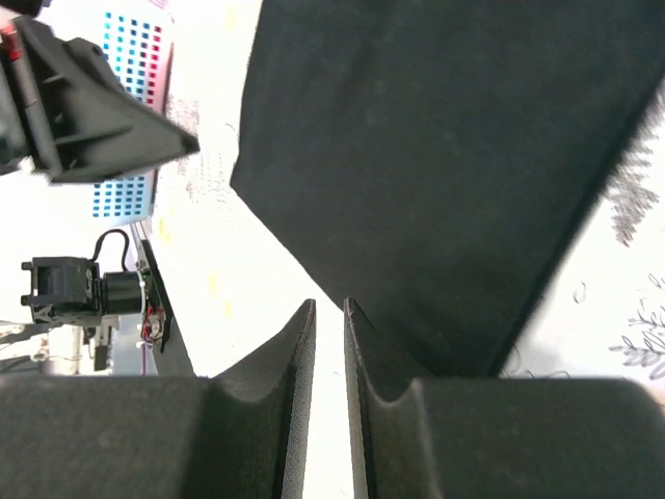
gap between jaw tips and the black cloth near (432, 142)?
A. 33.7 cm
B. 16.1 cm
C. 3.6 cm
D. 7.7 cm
D. 7.7 cm
